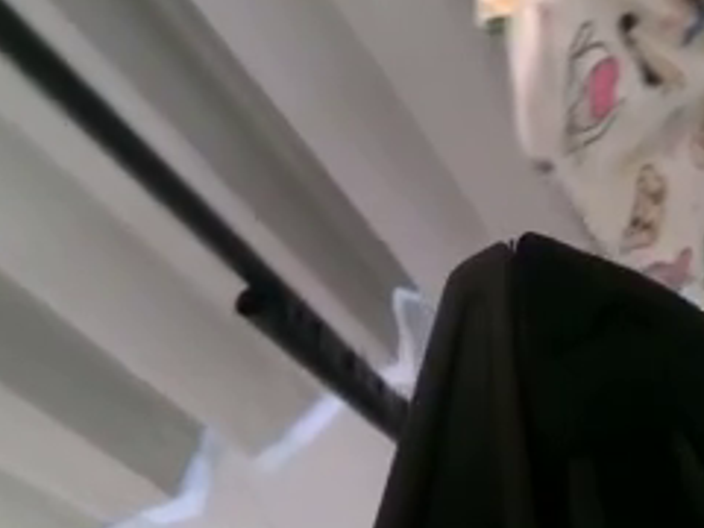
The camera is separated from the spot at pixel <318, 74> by one hundred twelve centimetres.
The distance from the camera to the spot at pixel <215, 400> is one hundred forty-two centimetres.
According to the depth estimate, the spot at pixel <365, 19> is one hundred six centimetres from the camera.
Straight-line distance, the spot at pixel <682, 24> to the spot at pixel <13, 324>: one hundred centimetres.
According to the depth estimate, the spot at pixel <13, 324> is one hundred twenty-six centimetres from the camera.
